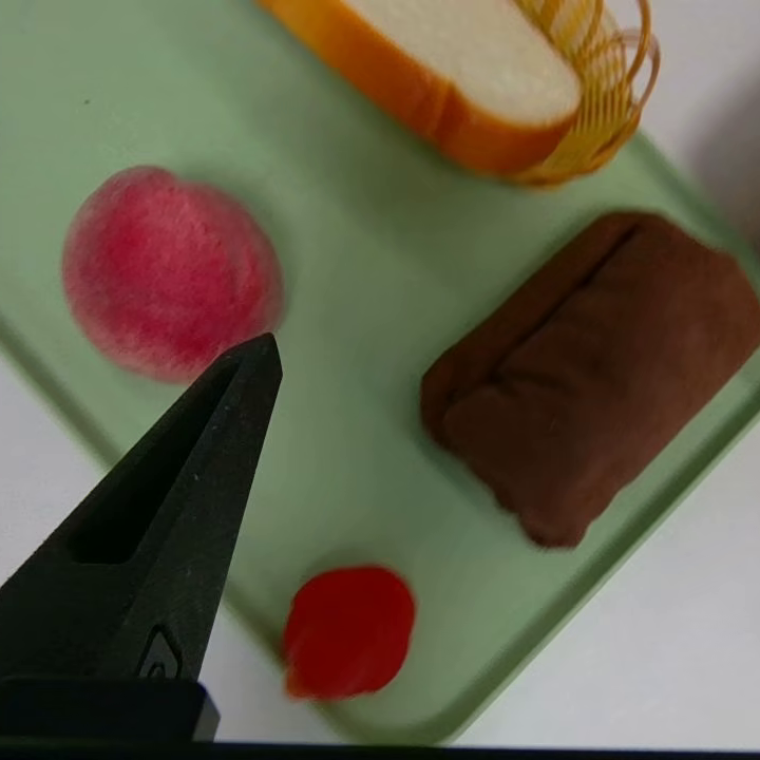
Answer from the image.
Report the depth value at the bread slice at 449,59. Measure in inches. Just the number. 9.0
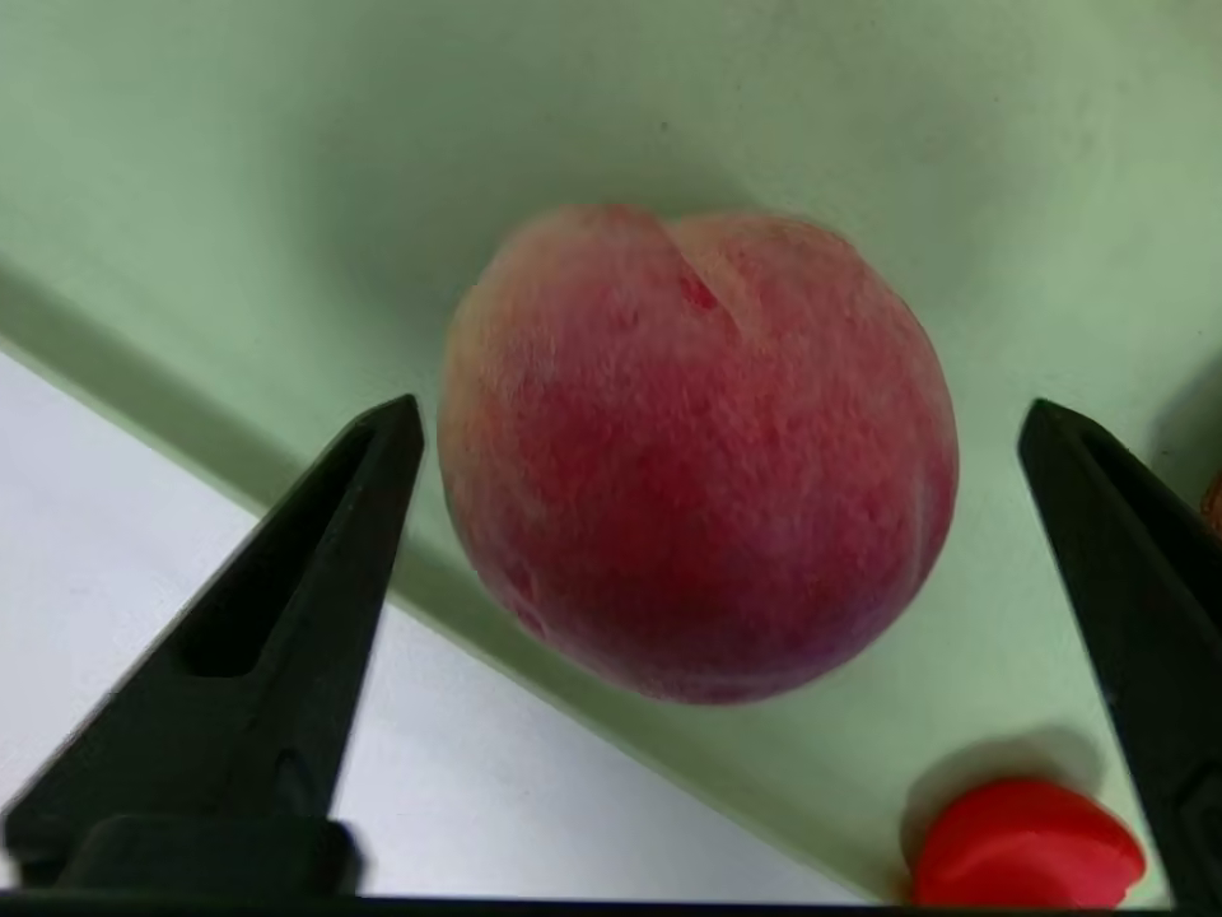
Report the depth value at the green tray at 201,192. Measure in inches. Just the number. 5.5
